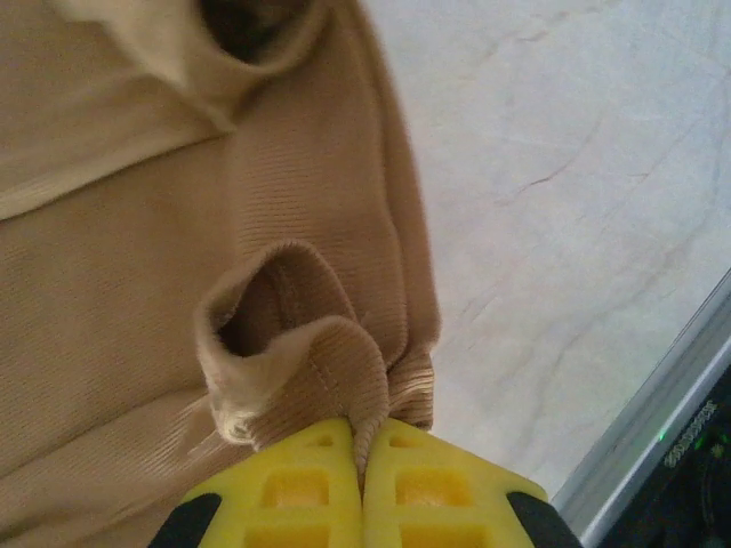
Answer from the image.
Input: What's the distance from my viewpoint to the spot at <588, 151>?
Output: I'd say 23.3 cm.
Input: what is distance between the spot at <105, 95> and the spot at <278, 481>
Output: Roughly 15.2 cm.
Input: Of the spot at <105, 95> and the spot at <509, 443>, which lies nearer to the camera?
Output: The spot at <105, 95> is nearer.
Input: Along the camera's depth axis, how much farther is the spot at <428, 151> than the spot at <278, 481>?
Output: 13.6 cm farther.
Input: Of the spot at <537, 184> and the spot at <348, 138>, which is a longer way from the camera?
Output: I think the spot at <537, 184>.
